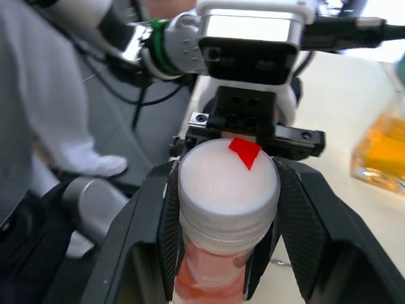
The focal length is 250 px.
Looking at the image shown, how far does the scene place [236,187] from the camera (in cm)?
8.4

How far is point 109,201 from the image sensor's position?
434 mm

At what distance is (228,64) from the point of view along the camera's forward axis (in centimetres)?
11.7

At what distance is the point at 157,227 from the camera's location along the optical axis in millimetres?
61

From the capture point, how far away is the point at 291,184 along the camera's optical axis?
0.079 meters

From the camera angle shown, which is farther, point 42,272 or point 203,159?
point 42,272

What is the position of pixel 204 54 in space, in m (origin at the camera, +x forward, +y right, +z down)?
(0.113, 0.001, -0.043)

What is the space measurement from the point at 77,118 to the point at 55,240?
0.670m

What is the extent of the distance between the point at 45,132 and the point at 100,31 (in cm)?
75.3

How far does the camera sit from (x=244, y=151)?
94 millimetres

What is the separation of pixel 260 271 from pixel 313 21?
0.112 m

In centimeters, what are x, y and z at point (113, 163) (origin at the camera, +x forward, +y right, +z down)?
(110.4, -39.4, 6.4)

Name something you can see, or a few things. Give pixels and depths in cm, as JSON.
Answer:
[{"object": "white cap", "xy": [227, 180], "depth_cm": 8.6}]

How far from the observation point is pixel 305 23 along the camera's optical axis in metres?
0.096

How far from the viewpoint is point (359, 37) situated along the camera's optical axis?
9.7cm

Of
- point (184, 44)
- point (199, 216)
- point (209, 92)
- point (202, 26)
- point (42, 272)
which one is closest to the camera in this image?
point (199, 216)

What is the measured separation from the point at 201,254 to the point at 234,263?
0.047 feet

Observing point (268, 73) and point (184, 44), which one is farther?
point (184, 44)
